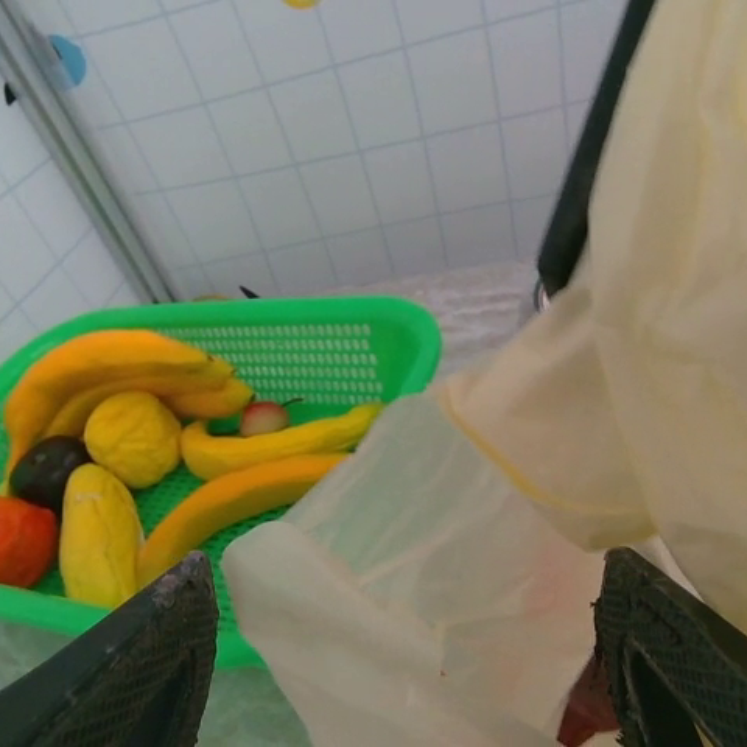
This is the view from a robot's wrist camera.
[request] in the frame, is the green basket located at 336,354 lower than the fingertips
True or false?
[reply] False.
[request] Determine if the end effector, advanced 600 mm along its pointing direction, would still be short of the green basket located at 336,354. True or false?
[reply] False.
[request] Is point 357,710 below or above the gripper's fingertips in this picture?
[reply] Below.
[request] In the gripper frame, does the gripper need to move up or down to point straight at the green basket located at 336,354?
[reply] Down.
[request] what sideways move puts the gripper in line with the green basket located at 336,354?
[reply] 5.0 cm to the left.
